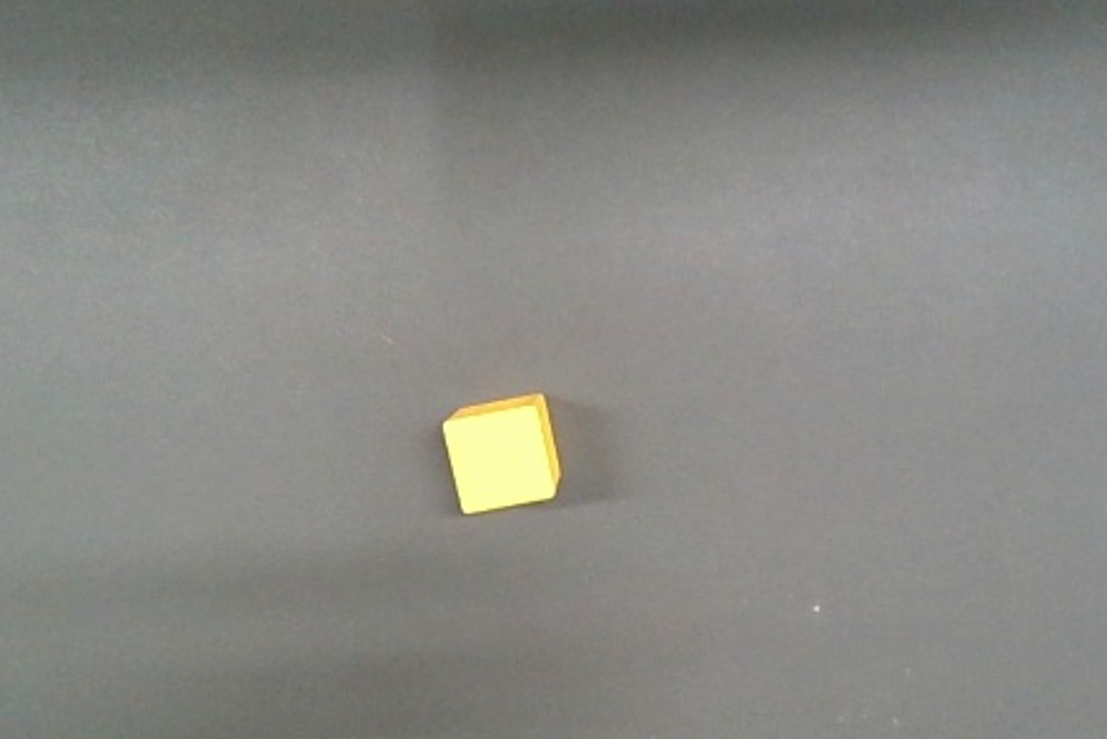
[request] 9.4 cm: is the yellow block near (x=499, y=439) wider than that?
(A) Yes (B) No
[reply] B
